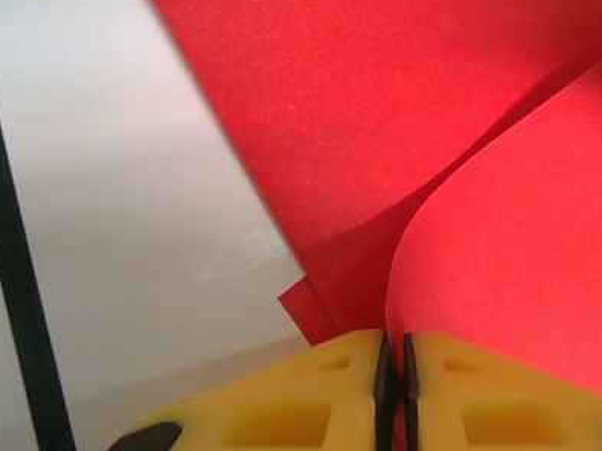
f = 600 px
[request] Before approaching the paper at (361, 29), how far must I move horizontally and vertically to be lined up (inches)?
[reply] 0.2 to the left, 1.7 up
